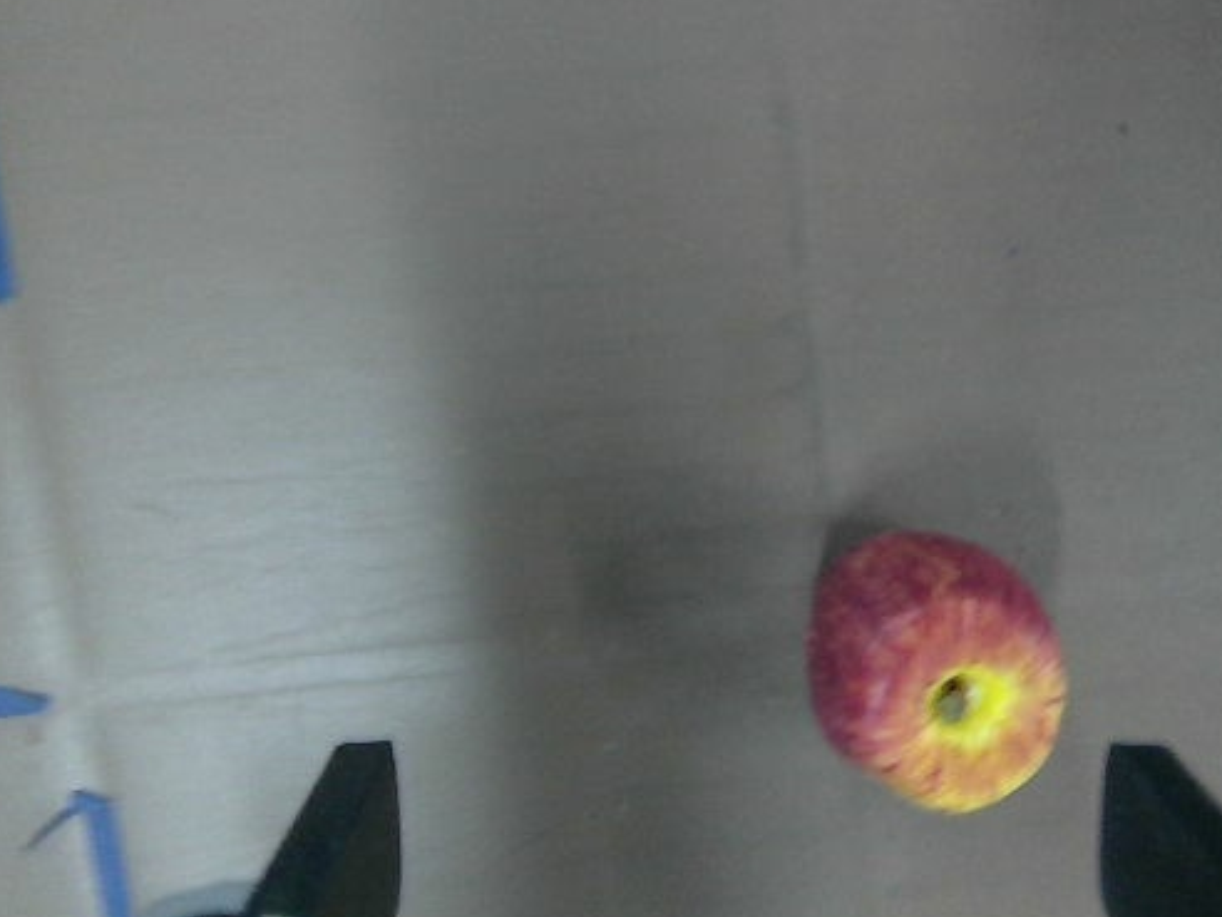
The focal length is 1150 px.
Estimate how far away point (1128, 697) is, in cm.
34.8
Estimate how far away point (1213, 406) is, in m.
0.342
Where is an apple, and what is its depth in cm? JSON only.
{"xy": [935, 669], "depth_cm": 28.4}
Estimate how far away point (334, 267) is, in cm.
33.1
